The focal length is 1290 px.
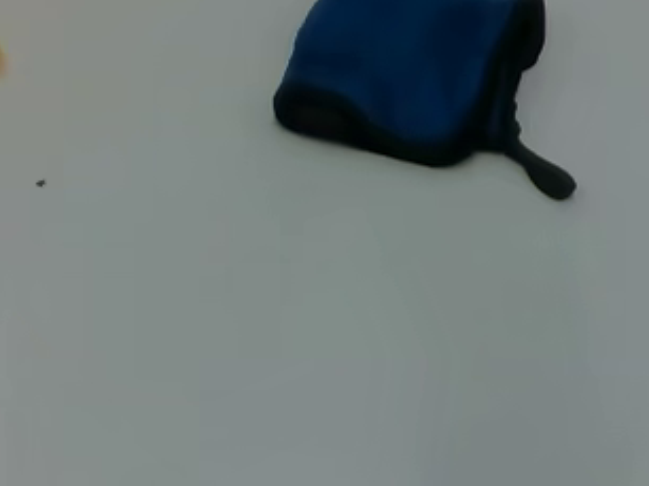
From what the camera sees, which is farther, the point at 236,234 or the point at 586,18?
the point at 586,18

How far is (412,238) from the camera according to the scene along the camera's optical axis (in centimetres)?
58.2

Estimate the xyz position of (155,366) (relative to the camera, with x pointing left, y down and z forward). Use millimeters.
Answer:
(71, 52, 542)

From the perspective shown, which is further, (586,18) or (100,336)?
(586,18)

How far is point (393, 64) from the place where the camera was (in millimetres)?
630

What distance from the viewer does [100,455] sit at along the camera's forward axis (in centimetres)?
51.6

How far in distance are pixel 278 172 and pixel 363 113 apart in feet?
0.162

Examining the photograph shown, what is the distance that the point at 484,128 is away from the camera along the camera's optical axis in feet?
2.023

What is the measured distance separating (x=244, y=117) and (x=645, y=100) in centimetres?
19.4

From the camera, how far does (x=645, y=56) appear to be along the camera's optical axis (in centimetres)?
65.0

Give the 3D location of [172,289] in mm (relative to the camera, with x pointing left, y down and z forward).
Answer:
(67, 20, 565)

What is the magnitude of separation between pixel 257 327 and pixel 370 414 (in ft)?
0.211

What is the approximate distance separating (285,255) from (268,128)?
0.077 meters

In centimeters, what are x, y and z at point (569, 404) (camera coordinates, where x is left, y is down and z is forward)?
(-10.1, 6.7, 52.9)

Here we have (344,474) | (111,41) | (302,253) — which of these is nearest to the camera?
(344,474)

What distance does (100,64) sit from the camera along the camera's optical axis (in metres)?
0.647

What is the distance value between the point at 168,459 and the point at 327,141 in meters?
0.182

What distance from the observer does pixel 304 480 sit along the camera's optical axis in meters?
0.509

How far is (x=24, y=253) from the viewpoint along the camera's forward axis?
577 millimetres

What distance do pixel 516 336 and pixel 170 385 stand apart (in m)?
0.148

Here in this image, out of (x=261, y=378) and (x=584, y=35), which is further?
(x=584, y=35)

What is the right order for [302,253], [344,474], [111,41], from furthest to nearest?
[111,41] > [302,253] > [344,474]

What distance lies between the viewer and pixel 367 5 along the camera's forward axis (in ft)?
2.130
